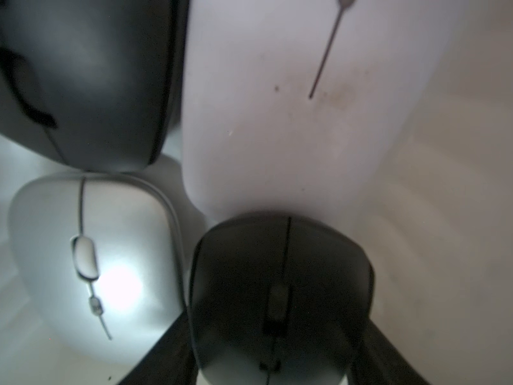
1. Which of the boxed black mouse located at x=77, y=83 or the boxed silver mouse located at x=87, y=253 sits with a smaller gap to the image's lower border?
the boxed silver mouse
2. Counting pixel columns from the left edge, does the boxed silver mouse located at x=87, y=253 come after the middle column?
no
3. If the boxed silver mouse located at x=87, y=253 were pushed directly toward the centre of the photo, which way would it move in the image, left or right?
right
